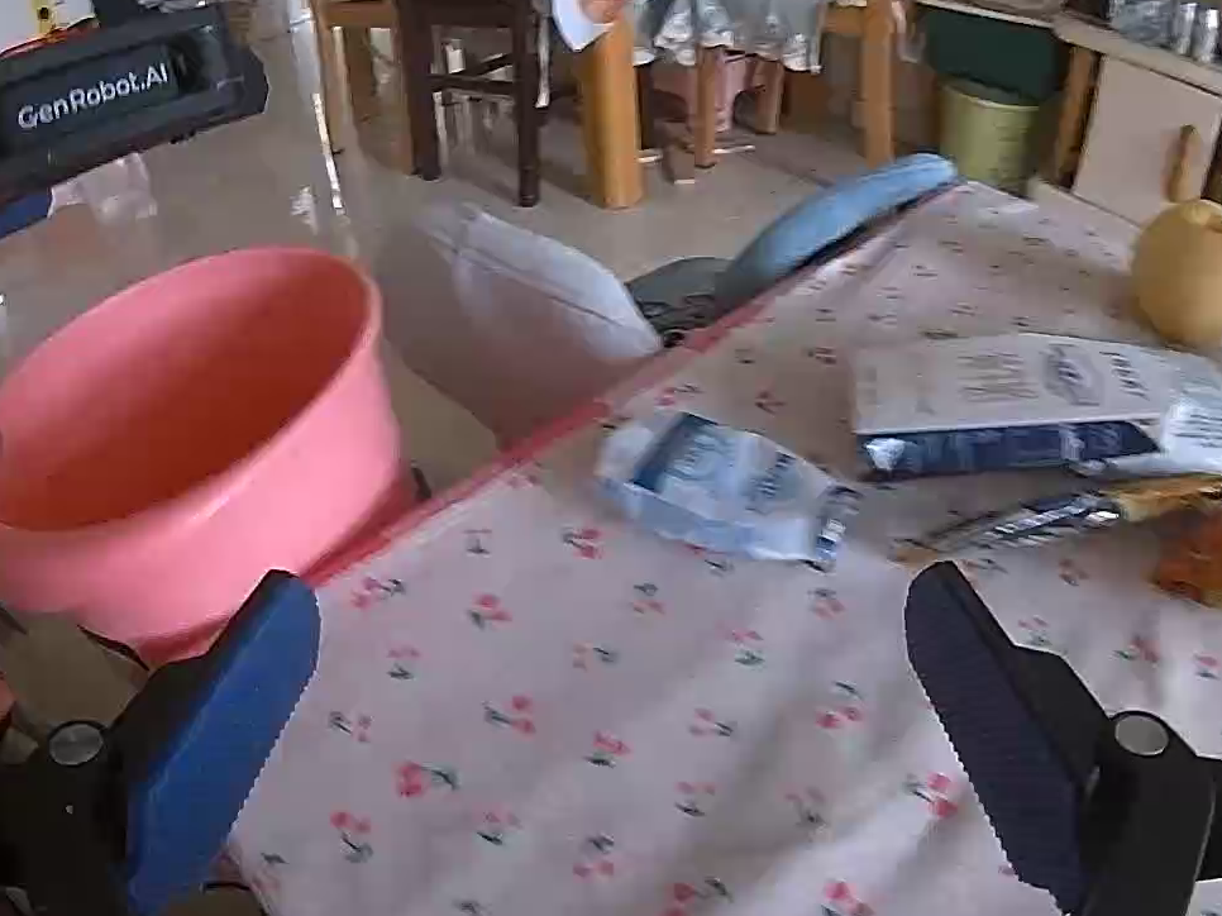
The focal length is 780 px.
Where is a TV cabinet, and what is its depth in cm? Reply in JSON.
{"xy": [1184, 123], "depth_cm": 103.8}
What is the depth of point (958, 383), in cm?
28.3
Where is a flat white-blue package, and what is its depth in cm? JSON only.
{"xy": [1044, 402], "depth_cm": 26.6}
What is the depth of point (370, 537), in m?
0.304
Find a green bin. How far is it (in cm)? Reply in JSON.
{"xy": [987, 127], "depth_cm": 137.5}
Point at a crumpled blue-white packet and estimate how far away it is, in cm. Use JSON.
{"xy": [721, 488], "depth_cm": 27.0}
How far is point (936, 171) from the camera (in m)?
0.521
